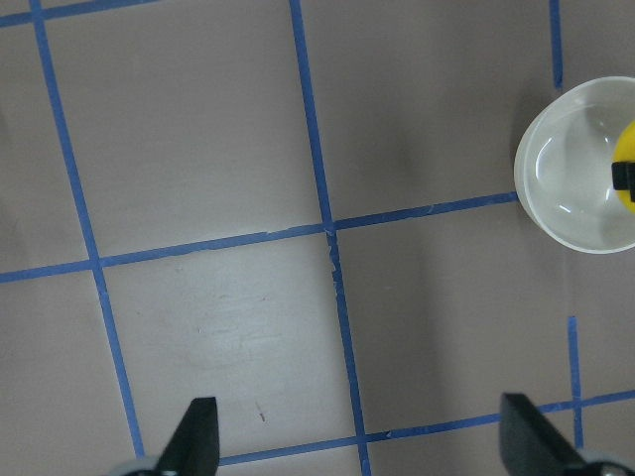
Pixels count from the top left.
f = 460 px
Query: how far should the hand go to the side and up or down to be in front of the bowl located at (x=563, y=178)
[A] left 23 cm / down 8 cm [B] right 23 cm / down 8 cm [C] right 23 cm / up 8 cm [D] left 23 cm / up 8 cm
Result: C
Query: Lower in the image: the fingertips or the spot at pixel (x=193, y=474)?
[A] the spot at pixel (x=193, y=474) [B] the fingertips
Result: A
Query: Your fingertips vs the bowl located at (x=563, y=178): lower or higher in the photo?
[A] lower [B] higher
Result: A
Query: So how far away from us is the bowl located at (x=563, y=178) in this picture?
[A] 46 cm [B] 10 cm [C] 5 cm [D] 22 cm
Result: A
